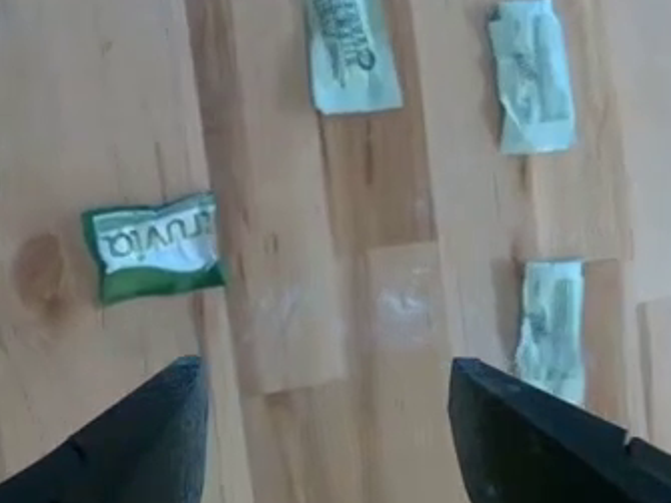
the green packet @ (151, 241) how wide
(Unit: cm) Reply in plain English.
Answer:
Somewhere near 4.4 cm.
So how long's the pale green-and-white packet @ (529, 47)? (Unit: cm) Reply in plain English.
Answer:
around 5.9 cm
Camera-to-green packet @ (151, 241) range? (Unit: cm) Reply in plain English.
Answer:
The depth is 23.5 cm.
